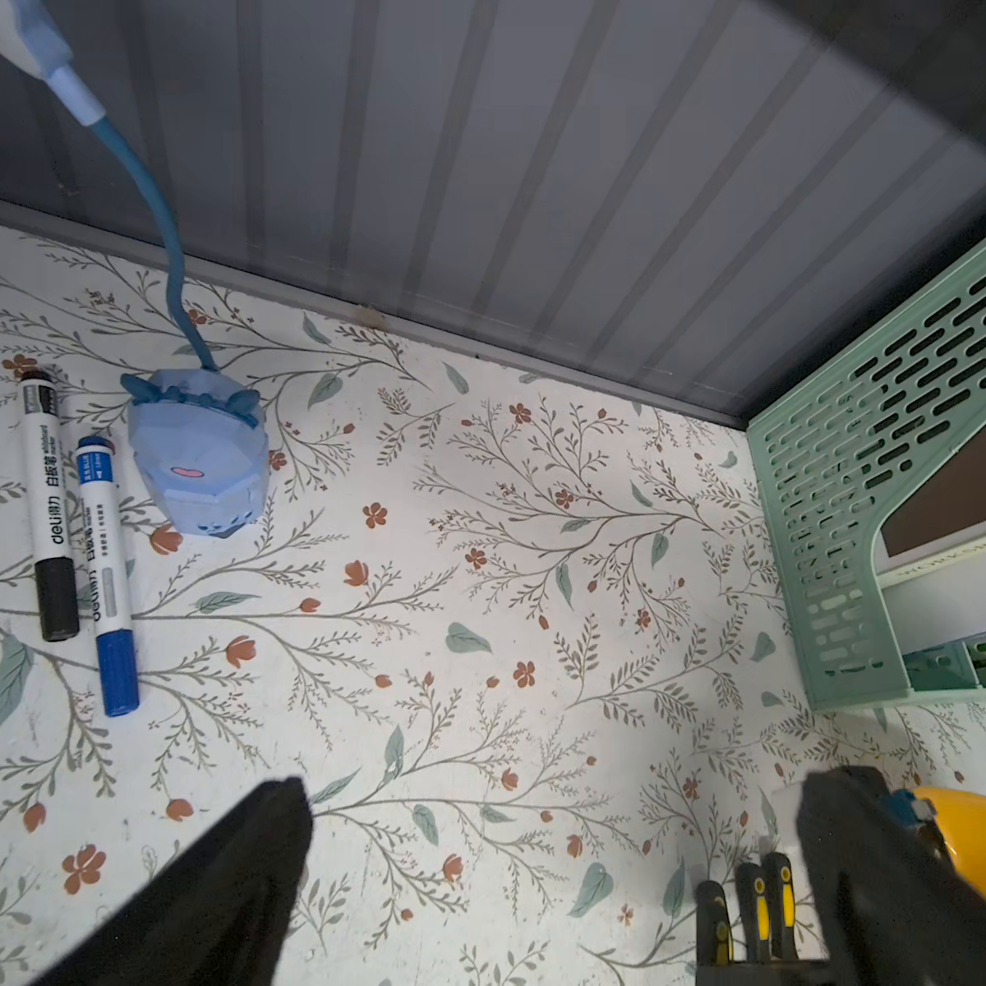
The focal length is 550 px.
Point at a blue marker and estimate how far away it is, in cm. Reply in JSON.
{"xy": [95, 453], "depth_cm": 30.0}
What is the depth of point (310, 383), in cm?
38.4
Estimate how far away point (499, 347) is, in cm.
49.5
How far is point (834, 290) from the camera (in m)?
0.436
